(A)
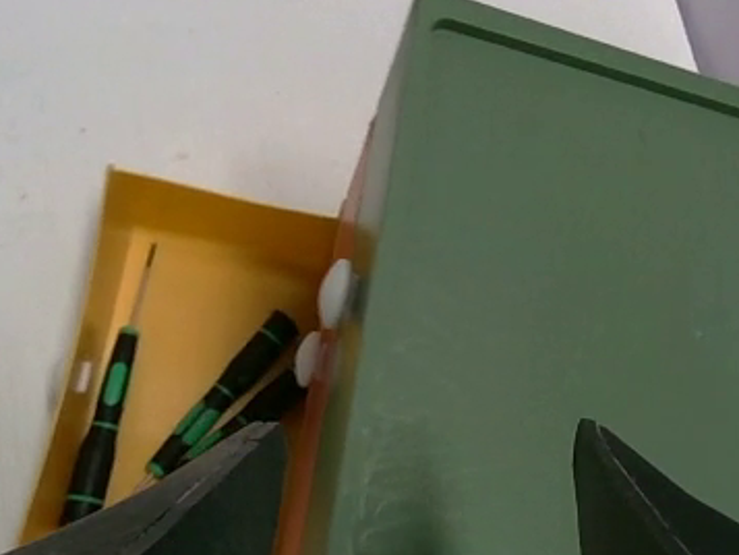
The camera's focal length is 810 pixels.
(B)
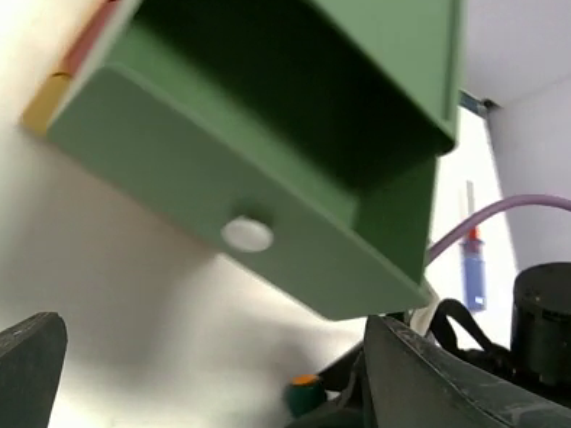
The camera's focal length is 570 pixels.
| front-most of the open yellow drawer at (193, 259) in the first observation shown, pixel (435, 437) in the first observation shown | pixel (435, 437) in the first observation shown |
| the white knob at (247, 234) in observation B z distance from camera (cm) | 24.9 |
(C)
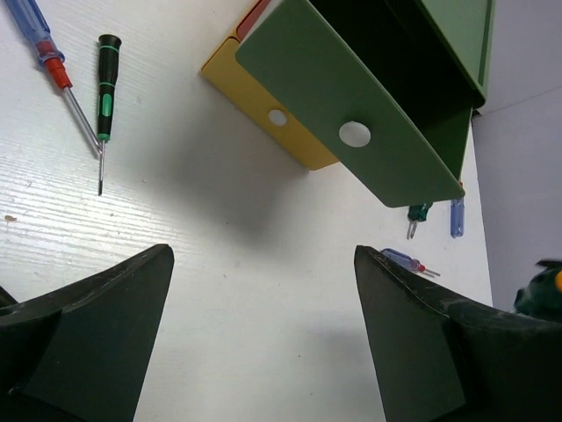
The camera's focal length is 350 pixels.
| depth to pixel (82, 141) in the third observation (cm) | 29.4 |
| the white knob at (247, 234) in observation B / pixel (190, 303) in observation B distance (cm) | 20.4 |
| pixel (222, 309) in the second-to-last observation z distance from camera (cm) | 45.6 |
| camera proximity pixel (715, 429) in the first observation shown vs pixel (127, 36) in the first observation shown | pixel (715, 429) in the first observation shown |
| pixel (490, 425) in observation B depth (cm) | 7.8 |
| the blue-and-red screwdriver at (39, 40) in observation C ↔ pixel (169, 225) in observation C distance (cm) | 18.5 |
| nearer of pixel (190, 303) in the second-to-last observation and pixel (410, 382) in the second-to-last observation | pixel (410, 382) in the second-to-last observation |
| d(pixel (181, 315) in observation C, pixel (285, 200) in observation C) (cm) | 18.3 |
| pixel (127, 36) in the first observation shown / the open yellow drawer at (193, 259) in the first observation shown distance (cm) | 13.9 |
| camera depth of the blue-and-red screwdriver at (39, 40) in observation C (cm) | 27.7 |
